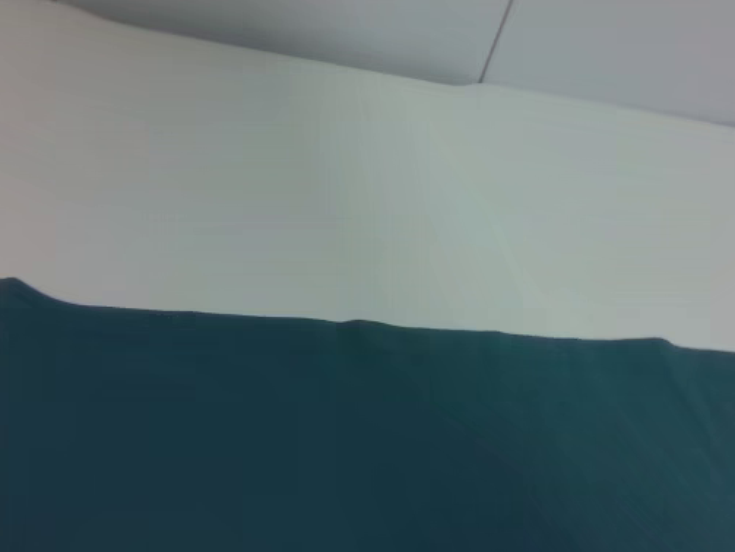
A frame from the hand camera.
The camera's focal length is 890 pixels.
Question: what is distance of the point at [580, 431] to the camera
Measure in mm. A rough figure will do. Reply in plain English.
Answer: Maybe 454mm.

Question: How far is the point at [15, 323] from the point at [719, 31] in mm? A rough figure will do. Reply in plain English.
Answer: Straight line: 773mm.

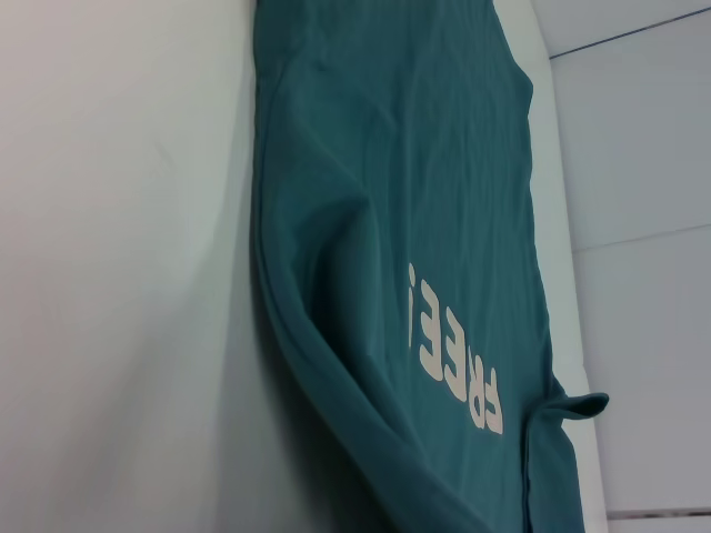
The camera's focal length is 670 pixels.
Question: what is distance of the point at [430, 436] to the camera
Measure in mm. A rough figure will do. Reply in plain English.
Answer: Maybe 351mm.

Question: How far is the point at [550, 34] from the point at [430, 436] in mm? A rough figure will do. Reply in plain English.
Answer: Straight line: 1003mm.

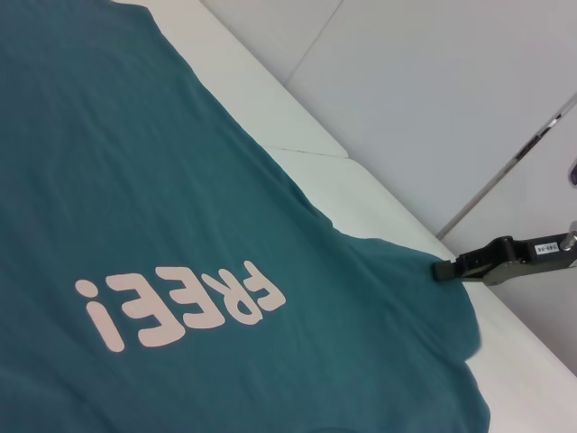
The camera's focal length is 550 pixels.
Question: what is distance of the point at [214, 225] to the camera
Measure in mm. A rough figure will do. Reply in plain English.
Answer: Maybe 459mm.

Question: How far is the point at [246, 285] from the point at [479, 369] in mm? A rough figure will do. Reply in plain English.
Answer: Straight line: 292mm.

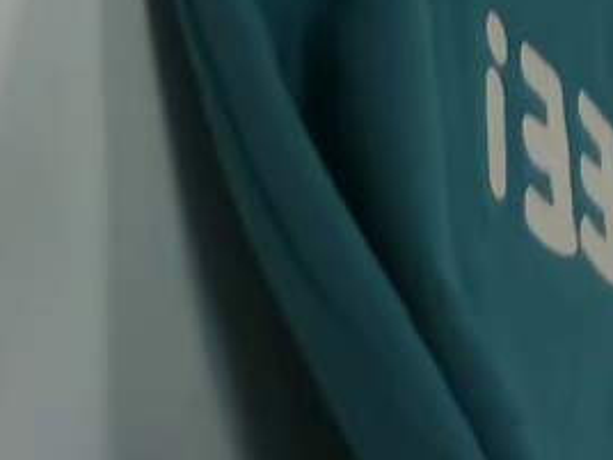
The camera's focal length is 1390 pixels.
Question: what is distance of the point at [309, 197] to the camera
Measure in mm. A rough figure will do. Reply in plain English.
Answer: Maybe 227mm.

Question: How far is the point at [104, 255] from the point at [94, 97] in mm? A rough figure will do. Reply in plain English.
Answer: Straight line: 24mm.

